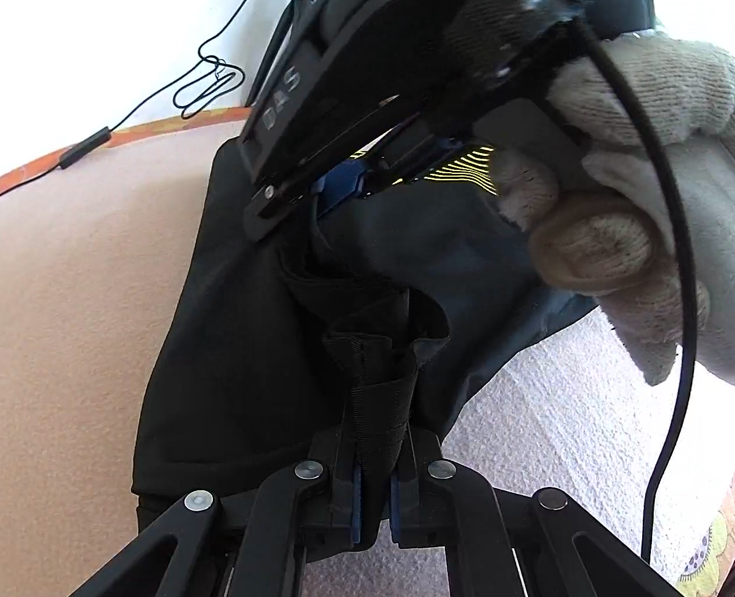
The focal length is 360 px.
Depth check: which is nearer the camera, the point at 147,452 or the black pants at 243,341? the point at 147,452
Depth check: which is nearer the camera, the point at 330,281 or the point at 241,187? the point at 330,281
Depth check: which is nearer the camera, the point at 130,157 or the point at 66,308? the point at 66,308
